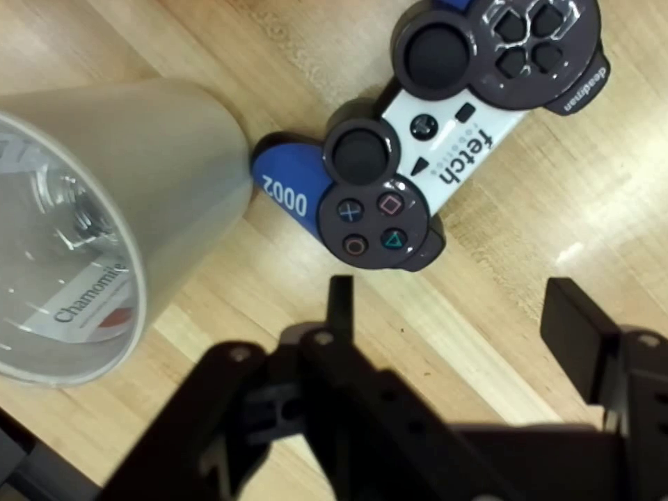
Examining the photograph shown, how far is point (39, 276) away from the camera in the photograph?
21.7 cm

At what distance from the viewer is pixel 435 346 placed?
285 millimetres

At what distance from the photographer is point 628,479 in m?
0.07

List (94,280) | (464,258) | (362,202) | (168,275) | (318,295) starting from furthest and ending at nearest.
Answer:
(318,295), (464,258), (94,280), (362,202), (168,275)

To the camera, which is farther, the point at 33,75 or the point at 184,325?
the point at 184,325

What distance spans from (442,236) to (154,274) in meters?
0.12

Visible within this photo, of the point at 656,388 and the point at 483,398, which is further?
the point at 483,398

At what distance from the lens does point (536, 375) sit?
0.28 metres

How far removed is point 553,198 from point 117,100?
19.0cm

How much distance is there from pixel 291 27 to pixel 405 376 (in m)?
0.20

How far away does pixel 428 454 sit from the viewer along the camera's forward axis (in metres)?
0.08

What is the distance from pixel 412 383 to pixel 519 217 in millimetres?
118

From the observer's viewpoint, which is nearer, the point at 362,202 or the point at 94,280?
the point at 362,202

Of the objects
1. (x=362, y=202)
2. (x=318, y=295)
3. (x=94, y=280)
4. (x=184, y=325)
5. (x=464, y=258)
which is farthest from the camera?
(x=184, y=325)

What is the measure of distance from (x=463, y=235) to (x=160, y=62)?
0.567 ft

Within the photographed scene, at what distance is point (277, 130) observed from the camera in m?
0.26

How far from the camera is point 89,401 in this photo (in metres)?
0.38

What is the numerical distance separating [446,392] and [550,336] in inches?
5.71

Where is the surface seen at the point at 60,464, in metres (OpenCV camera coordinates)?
(-1.213, 0.955, 2.341)

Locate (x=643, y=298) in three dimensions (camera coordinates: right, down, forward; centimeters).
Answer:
(15.3, 2.4, 24.4)

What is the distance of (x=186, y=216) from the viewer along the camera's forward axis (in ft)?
0.60

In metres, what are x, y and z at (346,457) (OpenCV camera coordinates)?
(0.002, 0.040, 0.099)

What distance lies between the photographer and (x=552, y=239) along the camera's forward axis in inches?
9.57
